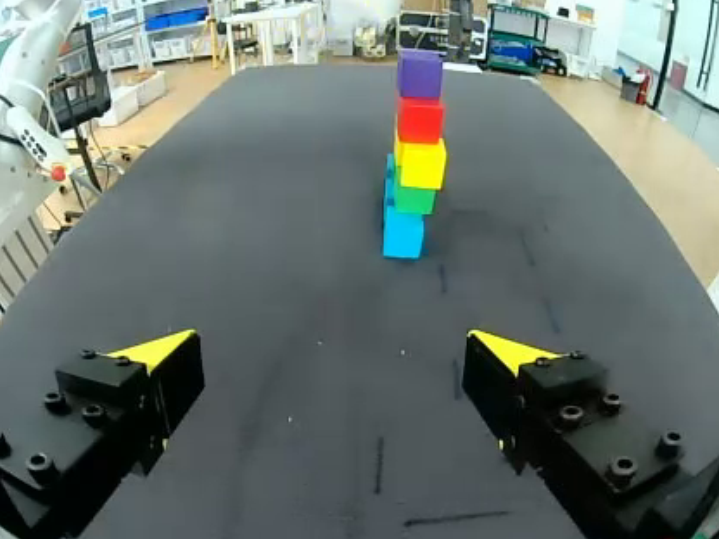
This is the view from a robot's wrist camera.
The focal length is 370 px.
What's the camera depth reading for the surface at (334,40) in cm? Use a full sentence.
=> The distance from the camera to the surface at (334,40) is 368.1 centimeters.
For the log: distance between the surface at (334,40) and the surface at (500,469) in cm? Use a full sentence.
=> The distance from the surface at (334,40) to the surface at (500,469) is 449.5 centimeters.
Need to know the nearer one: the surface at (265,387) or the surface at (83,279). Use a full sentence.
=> In the depth comparison of the surface at (265,387) and the surface at (83,279), the closer one is the surface at (265,387).
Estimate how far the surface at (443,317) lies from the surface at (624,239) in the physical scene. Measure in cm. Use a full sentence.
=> Between the surface at (624,239) and the surface at (443,317), the distance is 23.5 centimeters.
